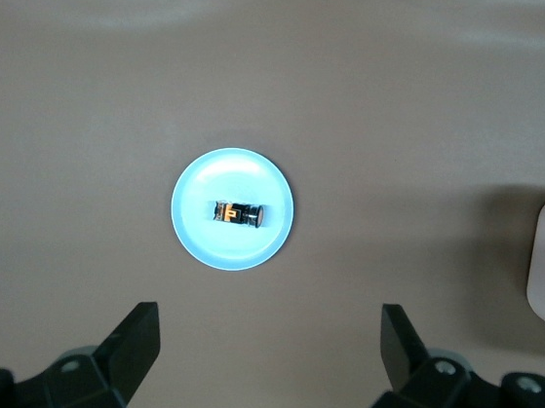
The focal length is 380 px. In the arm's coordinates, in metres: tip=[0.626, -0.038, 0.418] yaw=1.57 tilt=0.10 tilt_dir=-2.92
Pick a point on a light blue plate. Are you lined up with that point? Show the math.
Light blue plate: at (233, 175)
Where the gripper would land: (294, 226)
Error right in the image: about -0.092 m
Error up in the image: about 0.080 m
Image right, in the arm's axes = (cos(yaw), sin(yaw)) = (cos(1.57), sin(1.57)) = (0.001, 1.000)
Image up, in the arm's axes = (-sin(yaw), cos(yaw)) = (-1.000, 0.001)
Move = error right * image right + error up * image up = -0.092 * (0.001, 1.000) + 0.080 * (-1.000, 0.001) = (-0.080, -0.092) m
Goal = tip + move = (0.626, -0.038) + (-0.080, -0.092) = (0.546, -0.130) m
Distance to move = sqrt((-0.080)^2 + (-0.092)^2) = 0.122 m
Lined up (within 0.02 m)? 0.122 >= 0.02, so no
